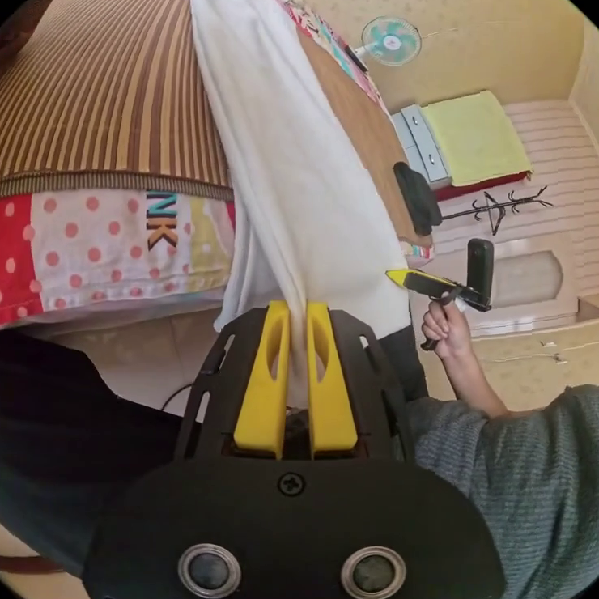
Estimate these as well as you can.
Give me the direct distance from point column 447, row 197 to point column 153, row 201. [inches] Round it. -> They're about 136 inches apart.
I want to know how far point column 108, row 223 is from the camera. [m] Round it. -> Estimated at 0.15 metres.
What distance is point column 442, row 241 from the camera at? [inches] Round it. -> 108 inches.
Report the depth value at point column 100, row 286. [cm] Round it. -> Estimated at 16 centimetres.
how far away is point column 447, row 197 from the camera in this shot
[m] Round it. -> About 2.55 metres.
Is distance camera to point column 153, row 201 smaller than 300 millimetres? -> Yes
